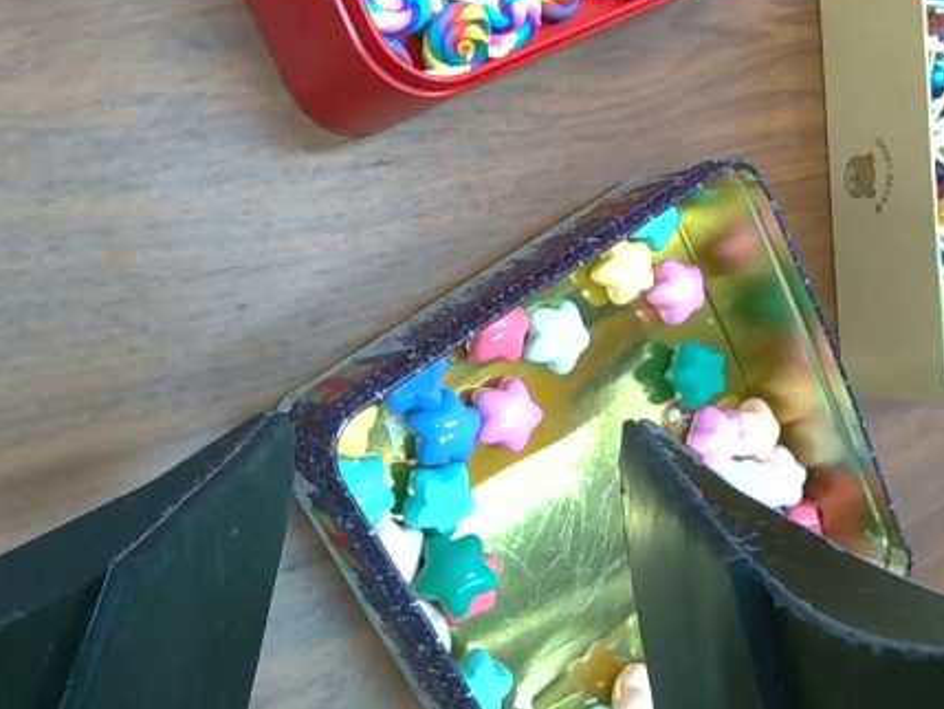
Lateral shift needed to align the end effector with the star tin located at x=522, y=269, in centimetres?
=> Right 1.5 centimetres.
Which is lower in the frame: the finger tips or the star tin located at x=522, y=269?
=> The finger tips.
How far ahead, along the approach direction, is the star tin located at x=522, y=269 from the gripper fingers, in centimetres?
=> 9.5 centimetres.
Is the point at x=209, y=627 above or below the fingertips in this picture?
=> Below.
